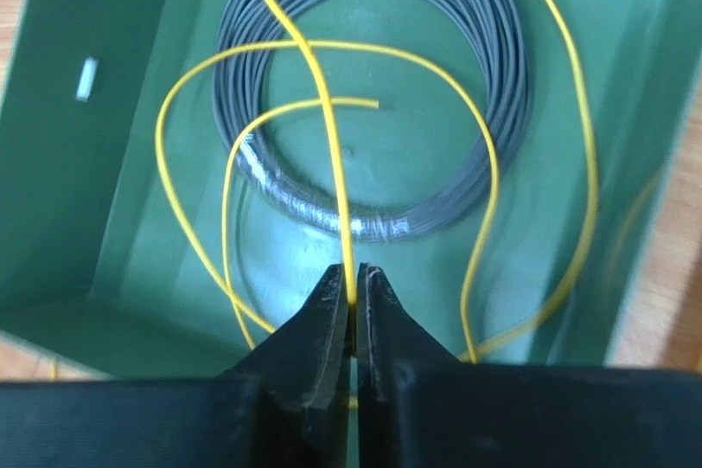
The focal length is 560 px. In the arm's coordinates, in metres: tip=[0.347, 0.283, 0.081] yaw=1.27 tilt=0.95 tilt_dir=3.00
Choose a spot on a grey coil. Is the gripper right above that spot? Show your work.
Grey coil: at (376, 76)
Where the gripper would land: (390, 270)
Gap right in the image ≈ -0.004 m
Gap up in the image ≈ 0.073 m
Image right, in the arm's axes = (cos(yaw), sin(yaw)) = (cos(1.27), sin(1.27)) = (0.296, 0.955)
Image up, in the arm's axes = (-sin(yaw), cos(yaw)) = (-0.955, 0.296)
Move = gap right · image right + gap up · image up = -0.004 · (0.296, 0.955) + 0.073 · (-0.955, 0.296) = (-0.071, 0.018) m
Target = tip + move = (0.347, 0.283) + (-0.071, 0.018) = (0.276, 0.301) m
Distance to move = √((-0.071)² + 0.018²) = 0.073 m
Lined up (within 0.02 m)? 0.073 ≥ 0.02, so no
